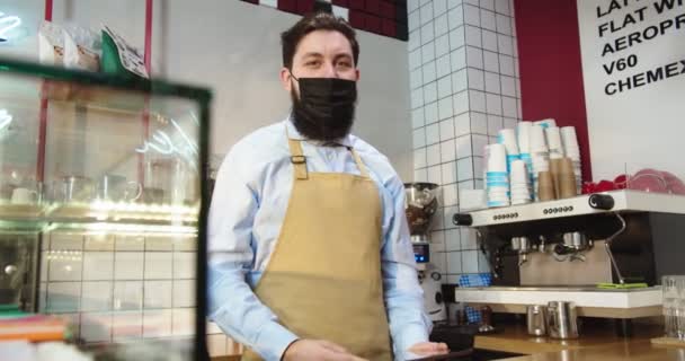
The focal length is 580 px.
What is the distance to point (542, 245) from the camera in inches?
105

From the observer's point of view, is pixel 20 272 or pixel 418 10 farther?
pixel 418 10

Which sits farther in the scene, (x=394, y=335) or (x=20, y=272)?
(x=394, y=335)

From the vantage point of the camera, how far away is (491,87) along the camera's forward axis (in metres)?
3.40

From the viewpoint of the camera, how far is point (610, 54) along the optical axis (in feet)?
9.82

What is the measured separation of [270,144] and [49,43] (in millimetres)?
689

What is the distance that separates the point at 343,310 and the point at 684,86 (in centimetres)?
215

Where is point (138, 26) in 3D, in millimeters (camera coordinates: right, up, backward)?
(-950, 715, -2703)

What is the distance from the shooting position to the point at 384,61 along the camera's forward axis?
141 inches

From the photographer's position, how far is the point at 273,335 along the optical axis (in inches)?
48.3

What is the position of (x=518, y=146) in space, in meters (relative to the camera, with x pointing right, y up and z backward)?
(0.89, 0.17, -2.93)

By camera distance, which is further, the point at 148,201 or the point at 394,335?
the point at 394,335

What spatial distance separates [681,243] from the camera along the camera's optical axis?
2.40 m

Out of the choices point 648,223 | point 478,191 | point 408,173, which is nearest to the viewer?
point 648,223

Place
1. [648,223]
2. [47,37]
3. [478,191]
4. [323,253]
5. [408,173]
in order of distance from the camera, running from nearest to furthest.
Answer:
[323,253] < [47,37] < [648,223] < [478,191] < [408,173]

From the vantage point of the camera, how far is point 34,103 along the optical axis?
0.58 m

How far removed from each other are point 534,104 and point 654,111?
77 cm

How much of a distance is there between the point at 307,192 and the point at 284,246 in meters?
0.15

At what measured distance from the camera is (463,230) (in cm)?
324

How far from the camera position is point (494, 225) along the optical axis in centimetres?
284

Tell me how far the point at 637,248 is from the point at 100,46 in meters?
2.09

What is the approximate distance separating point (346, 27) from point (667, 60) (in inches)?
74.4

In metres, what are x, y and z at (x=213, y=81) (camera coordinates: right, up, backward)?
(-0.64, 0.49, -2.88)
